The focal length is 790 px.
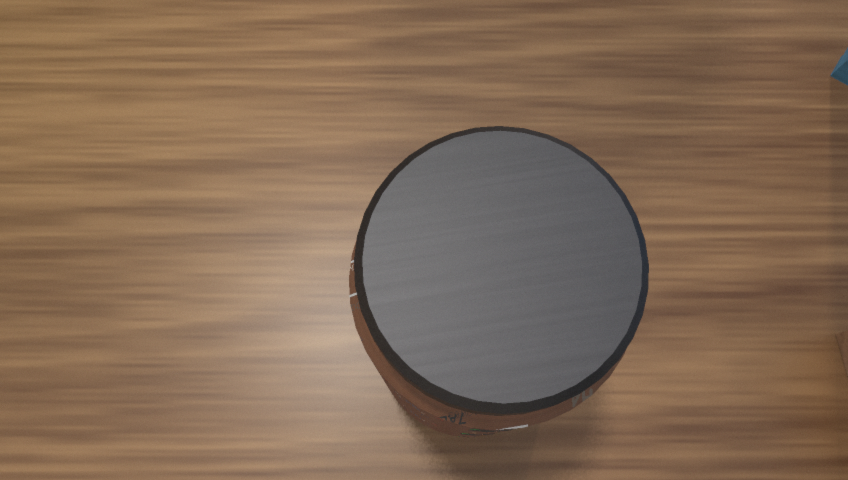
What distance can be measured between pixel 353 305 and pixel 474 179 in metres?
0.042

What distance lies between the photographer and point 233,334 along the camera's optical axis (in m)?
0.309

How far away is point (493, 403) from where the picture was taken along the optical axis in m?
0.160

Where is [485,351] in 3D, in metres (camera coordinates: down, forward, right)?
(0.023, 0.163, 0.013)

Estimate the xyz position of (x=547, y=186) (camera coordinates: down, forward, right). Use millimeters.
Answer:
(-12, 172, 27)

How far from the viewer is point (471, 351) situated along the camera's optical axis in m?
0.163

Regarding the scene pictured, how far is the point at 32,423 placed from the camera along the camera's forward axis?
0.986 feet

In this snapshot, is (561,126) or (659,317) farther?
(561,126)

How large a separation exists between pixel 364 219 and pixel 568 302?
1.85 inches

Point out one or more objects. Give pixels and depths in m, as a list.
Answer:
- jar [497,280]: 0.166 m

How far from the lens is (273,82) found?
0.337m

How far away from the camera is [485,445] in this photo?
0.298 meters

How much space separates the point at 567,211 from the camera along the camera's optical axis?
0.170 metres

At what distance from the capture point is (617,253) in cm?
16.8

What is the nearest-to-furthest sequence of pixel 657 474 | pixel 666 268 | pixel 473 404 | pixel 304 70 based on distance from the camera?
pixel 473 404 → pixel 657 474 → pixel 666 268 → pixel 304 70

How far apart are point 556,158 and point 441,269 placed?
36 mm

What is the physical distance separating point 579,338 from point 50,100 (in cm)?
26.9

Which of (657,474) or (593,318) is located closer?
(593,318)
